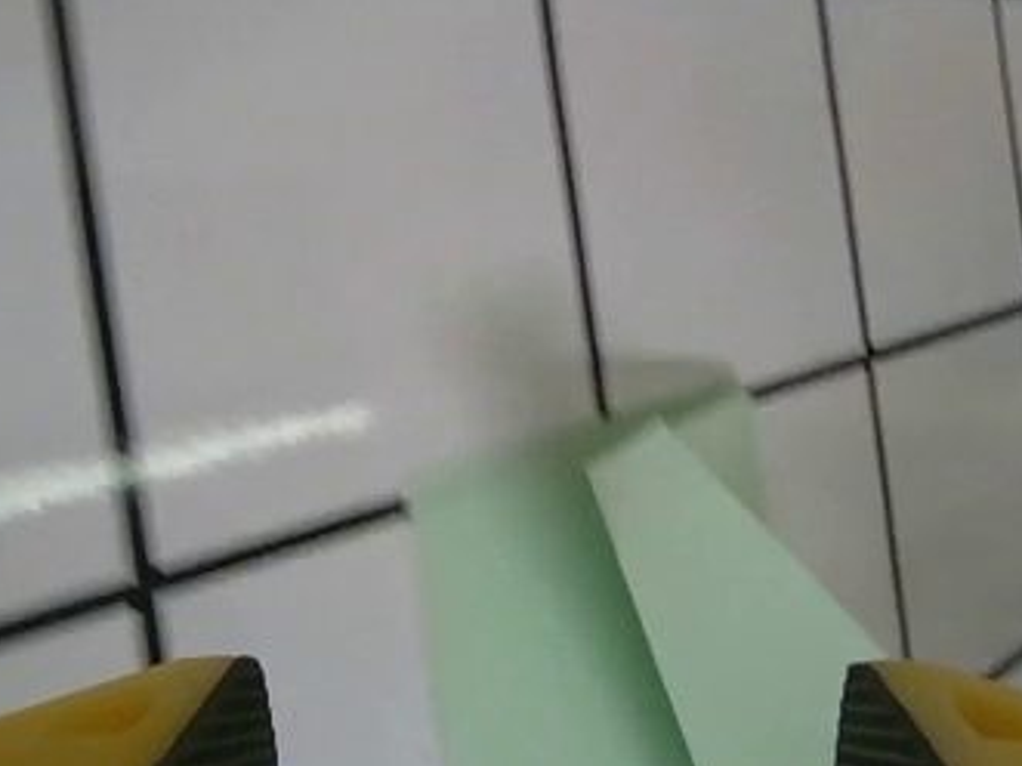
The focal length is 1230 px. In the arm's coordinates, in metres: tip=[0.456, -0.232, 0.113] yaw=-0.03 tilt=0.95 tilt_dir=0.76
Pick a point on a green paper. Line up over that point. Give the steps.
Green paper: pixel (699, 600)
Spot straight below the gripper: (26, 600)
Error right in the image ≈ 0.134 m
Error up in the image ≈ -0.009 m
Image right, in the arm's axes = (cos(yaw), sin(yaw)) = (cos(-0.03), sin(-0.03)) = (1.000, -0.030)
Image up, in the arm's axes = (-sin(yaw), cos(yaw)) = (0.030, 1.000)
Move = error right · image right + error up · image up = 0.134 · (1.000, -0.030) + (-0.009) · (0.030, 1.000) = (0.134, -0.013) m
Goal = tip + move = (0.456, -0.232) + (0.134, -0.013) = (0.590, -0.245) m
Distance to move = √(0.134² + (-0.013)²) = 0.135 m
Already lined up (within 0.02 m)? 0.135 ≥ 0.02, so no
